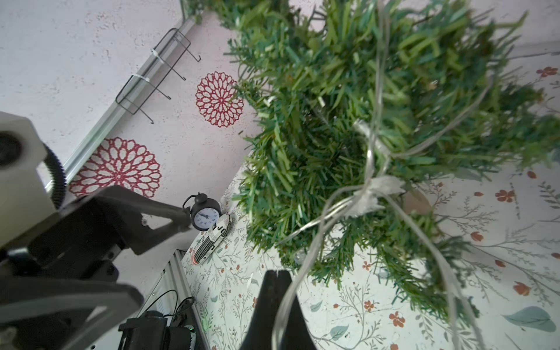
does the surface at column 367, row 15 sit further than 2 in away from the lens yep
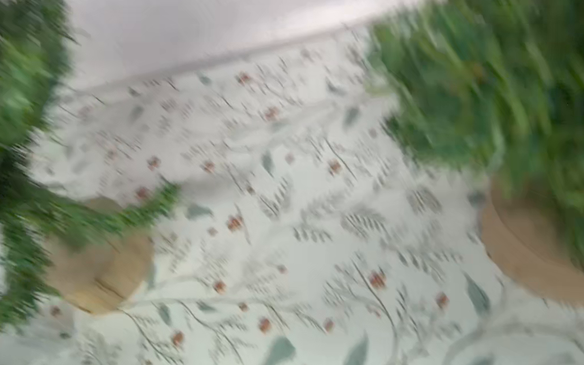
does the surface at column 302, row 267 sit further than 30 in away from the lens nope
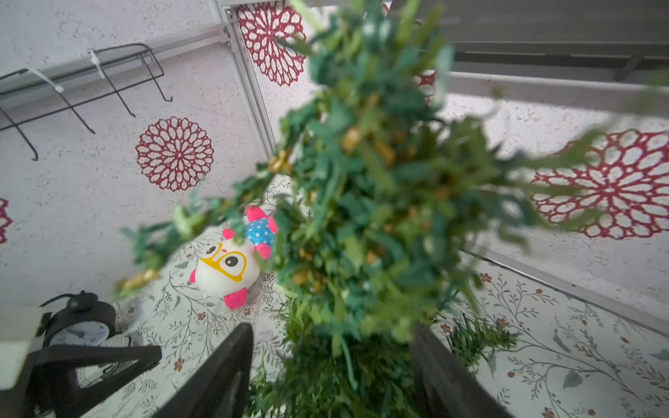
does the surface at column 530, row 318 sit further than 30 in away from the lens nope
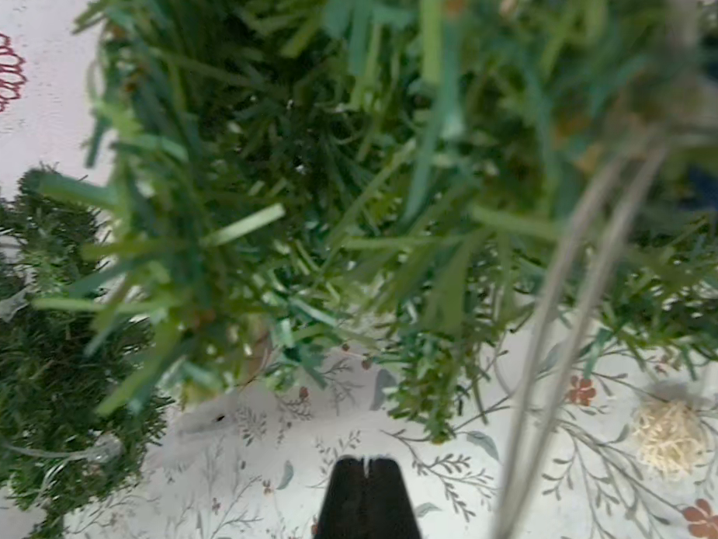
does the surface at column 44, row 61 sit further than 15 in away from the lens yep
